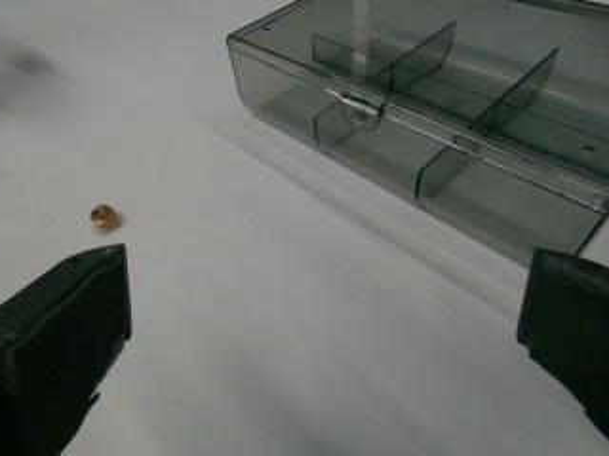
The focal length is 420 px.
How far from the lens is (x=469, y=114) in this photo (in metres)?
0.23

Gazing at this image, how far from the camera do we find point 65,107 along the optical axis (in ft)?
0.90

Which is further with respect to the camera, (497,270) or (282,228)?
(282,228)

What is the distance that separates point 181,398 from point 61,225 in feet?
0.38

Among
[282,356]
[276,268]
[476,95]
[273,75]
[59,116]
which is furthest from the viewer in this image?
[59,116]

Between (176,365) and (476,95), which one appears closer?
(176,365)

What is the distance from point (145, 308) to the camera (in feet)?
0.54

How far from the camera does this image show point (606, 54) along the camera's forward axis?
0.670 feet

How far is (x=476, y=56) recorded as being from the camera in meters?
0.25

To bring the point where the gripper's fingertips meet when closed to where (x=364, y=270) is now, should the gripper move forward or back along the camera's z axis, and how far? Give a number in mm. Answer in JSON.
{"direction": "forward", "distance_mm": 56}

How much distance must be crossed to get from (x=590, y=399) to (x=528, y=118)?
18.6cm

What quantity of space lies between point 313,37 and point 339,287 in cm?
14.9

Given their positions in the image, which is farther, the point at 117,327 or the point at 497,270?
the point at 497,270

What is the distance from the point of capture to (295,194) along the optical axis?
0.656 feet

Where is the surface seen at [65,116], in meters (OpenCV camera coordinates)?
(-0.161, -0.075, 0.268)

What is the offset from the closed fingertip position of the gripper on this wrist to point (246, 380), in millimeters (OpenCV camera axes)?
(-23, 47, 30)

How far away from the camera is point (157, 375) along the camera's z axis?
14.6 centimetres

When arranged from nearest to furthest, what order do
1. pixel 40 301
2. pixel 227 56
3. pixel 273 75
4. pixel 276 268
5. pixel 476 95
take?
pixel 40 301 → pixel 276 268 → pixel 273 75 → pixel 476 95 → pixel 227 56

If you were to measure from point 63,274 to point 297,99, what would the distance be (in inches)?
6.03

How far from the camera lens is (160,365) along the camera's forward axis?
5.86 inches

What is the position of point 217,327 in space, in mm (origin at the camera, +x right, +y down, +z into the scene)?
(-33, 38, 157)

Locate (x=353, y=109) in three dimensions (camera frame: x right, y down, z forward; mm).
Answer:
(20, -50, 177)

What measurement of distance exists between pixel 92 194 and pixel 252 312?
11.8 centimetres

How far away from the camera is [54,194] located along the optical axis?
0.22 metres

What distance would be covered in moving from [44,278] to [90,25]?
0.39m

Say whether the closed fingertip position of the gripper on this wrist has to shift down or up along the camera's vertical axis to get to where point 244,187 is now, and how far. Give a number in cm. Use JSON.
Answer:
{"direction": "up", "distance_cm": 2.7}

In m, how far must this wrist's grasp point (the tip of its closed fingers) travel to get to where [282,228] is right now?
0.07
